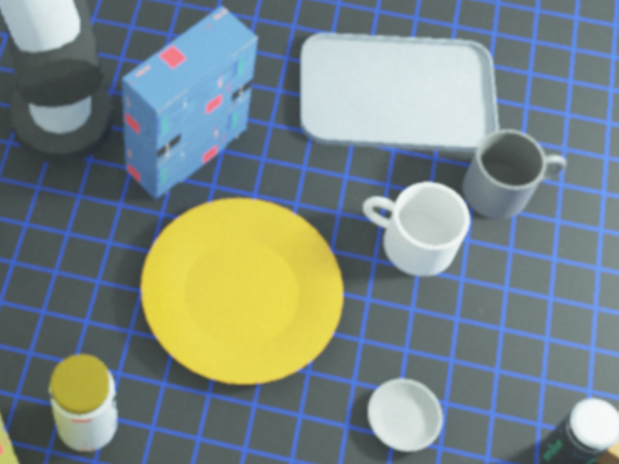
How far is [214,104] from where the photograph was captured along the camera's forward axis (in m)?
1.450

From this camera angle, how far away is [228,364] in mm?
1434

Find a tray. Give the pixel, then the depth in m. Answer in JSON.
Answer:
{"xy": [397, 92], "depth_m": 1.642}

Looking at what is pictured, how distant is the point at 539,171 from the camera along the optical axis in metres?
1.541

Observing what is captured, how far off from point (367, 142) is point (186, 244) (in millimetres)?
280

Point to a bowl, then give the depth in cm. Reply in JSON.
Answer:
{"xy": [405, 415], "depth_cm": 144.2}

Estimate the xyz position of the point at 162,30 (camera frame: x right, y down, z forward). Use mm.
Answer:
(-202, -278, 1650)

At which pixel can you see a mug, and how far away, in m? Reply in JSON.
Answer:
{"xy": [509, 168], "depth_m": 1.607}

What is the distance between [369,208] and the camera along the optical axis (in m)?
1.509

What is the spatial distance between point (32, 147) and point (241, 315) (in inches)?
13.50

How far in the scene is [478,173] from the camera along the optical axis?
59.98 inches

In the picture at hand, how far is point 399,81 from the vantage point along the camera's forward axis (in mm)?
1651

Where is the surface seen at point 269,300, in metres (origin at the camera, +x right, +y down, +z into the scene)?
(-0.050, 0.083, 1.486)

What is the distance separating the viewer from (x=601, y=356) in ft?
4.949

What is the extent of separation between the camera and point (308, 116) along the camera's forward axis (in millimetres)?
1611

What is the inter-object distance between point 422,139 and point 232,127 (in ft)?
0.832
